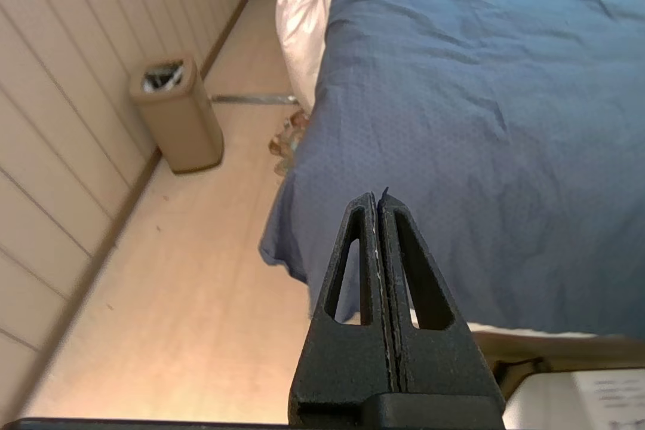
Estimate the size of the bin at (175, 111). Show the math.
Actual size ≈ 35.9 cm
Opposite edges: (156, 61), (199, 171)
Size in the image = √((199 - 156)² + (171 - 61)²) = 118 px
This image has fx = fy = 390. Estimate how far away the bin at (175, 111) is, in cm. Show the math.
Depth = focal length · actual size / size in the image = 390 · 35.9 / 118 = 118.7 cm
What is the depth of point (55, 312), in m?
1.02
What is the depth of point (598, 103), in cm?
38.5
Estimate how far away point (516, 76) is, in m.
0.42
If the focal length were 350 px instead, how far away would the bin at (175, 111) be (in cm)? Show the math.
Depth = focal length · actual size / size in the image = 350 · 35.9 / 118 = 106.5 cm
